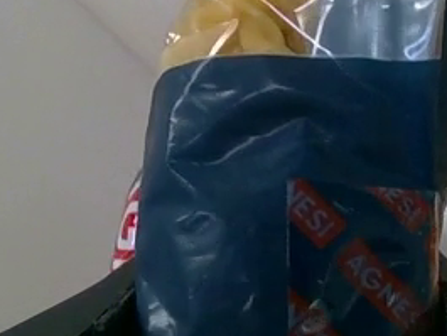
Work out whether the spot at 152,281 or the spot at 100,54 is the more distant one.
The spot at 100,54.

Work out whether the spot at 66,190 or the spot at 215,247 is the more distant one.
The spot at 66,190.

Work out whether the spot at 104,220 or the spot at 295,44 is the more distant one.
The spot at 104,220.

What distance is the spot at 265,213 from the camera at?
9.0 centimeters.

Let me check the distance from the spot at 215,247 to the spot at 152,281.
1.1 centimeters.

What's the 3D distance the spot at 66,190 to the spot at 104,220?
3.5 centimeters.

